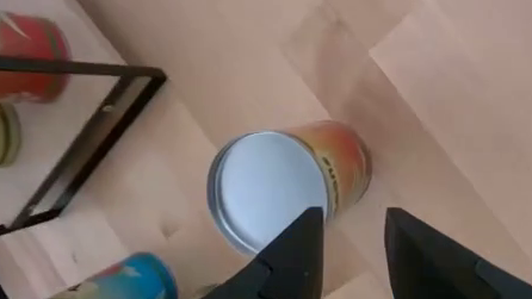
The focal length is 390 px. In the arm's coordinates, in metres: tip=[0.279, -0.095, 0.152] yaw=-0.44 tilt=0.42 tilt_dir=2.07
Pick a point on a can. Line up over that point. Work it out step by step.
Can: pixel (285, 170)
Spot straight below the gripper: (419, 156)
Offset right in the image ≈ -0.054 m
Offset up in the image ≈ 0.001 m
Image right, in the arm's axes = (cos(yaw), sin(yaw)) = (cos(-0.44), sin(-0.44)) = (0.905, -0.426)
Image up, in the arm's axes = (-sin(yaw), cos(yaw)) = (0.426, 0.905)
Move = offset right · image right + offset up · image up = -0.054 · (0.905, -0.426) + 0.001 · (0.426, 0.905) = (-0.048, 0.024) m
New position = tip + move = (0.279, -0.095) + (-0.048, 0.024) = (0.231, -0.071) m
Distance to move = √((-0.048)² + 0.024²) = 0.054 m
Lined up before moving (within 0.02 m)? 0.054 ≥ 0.02, so no
